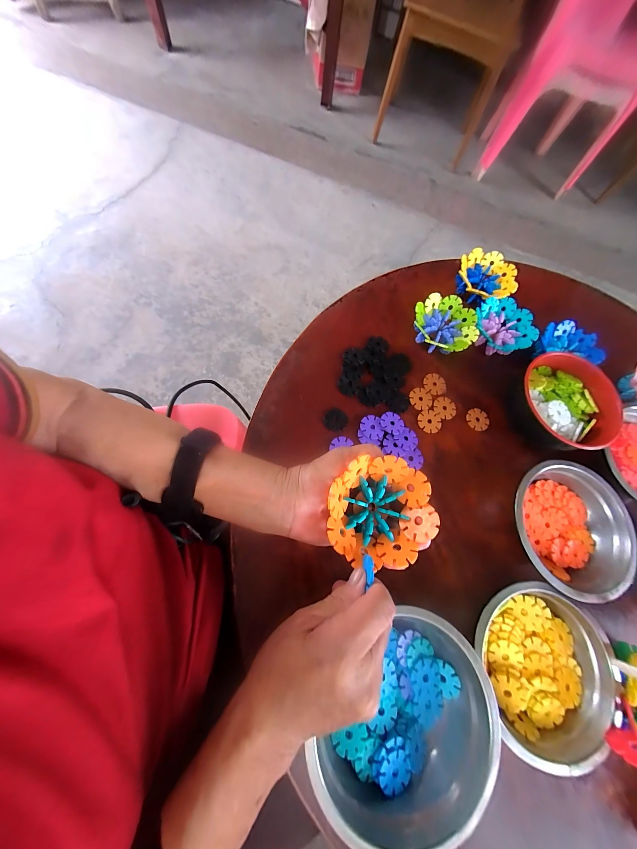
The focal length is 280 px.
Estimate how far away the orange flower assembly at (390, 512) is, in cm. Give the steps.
Edges: (378, 456), (378, 570)
True span ≈ 9.4 cm
Span in the image = 570 - 456 = 114 px
Depth = focal length * true span / span in the image = 280 * 9.4 / 114 = 23.1 cm
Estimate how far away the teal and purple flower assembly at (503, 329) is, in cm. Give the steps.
Edges: (478, 329), (538, 329)
True span ≈ 9.0 cm
Span in the image = 538 - 478 = 60 px
Depth = focal length * true span / span in the image = 280 * 9.0 / 60 = 42.0 cm
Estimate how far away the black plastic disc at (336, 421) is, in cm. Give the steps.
Edges: (322, 419), (348, 419)
True span ≈ 3.4 cm
Span in the image = 348 - 322 = 26 px
Depth = focal length * true span / span in the image = 280 * 3.4 / 26 = 36.6 cm
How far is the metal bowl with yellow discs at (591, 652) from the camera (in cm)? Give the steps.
Edges: (520, 582), (581, 777)
True span ≈ 20.7 cm
Span in the image = sqrt((581 - 520)^2 + (777 - 582)^2) = 204 px
Depth = focal length * true span / span in the image = 280 * 20.7 / 204 = 28.4 cm
